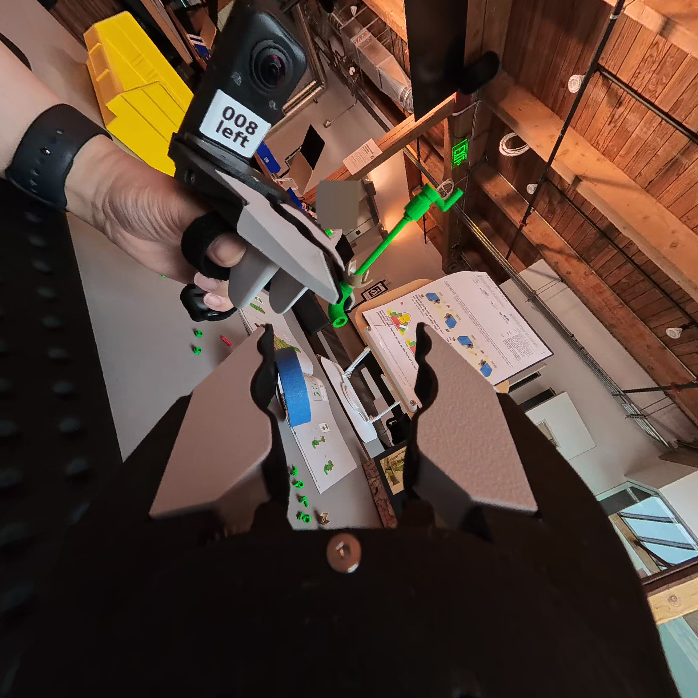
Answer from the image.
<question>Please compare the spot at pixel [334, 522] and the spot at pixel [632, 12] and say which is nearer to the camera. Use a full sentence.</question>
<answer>Of the spot at pixel [334, 522] and the spot at pixel [632, 12], the lower depth value goes to the spot at pixel [334, 522].</answer>
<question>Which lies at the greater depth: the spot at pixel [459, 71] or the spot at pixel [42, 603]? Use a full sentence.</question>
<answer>Of the pair the spot at pixel [459, 71] and the spot at pixel [42, 603], the one farther out is the spot at pixel [459, 71].</answer>
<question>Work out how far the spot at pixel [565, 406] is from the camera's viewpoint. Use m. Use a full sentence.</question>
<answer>The camera is separated from the spot at pixel [565, 406] by 3.83 meters.</answer>
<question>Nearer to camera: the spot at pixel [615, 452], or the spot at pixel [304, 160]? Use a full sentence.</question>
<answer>Checking the spot at pixel [615, 452] against the spot at pixel [304, 160], the one with less depth is the spot at pixel [304, 160].</answer>
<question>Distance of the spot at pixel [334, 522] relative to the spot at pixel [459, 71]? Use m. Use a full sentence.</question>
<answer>The distance from the spot at pixel [459, 71] to the spot at pixel [334, 522] is 4.28 meters.</answer>
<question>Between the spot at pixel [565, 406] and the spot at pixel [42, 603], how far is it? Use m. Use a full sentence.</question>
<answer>The spot at pixel [42, 603] and the spot at pixel [565, 406] sit about 4.78 meters from each other.</answer>
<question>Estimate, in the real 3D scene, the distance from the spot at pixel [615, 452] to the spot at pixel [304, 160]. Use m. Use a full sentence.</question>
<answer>Measured in 3D, the distance from the spot at pixel [615, 452] to the spot at pixel [304, 160] is 5.03 meters.</answer>
